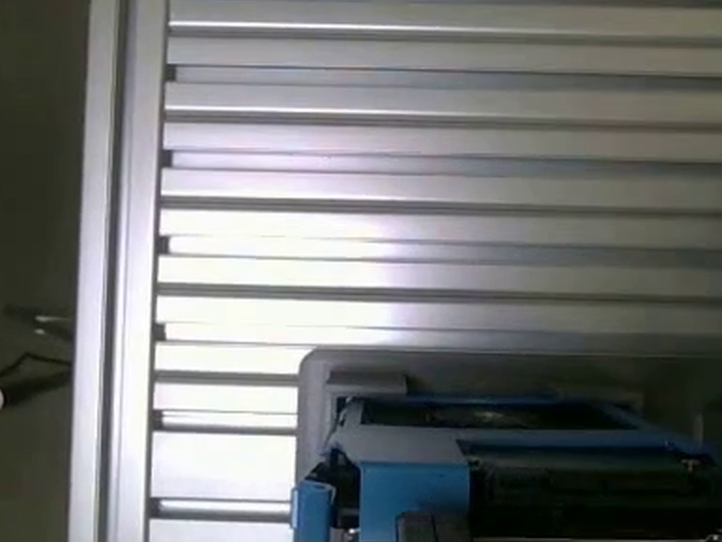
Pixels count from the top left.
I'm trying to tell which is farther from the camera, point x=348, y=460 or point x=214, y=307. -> point x=214, y=307
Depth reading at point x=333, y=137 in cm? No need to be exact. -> around 34 centimeters
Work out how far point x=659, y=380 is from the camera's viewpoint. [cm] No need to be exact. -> around 32 centimeters
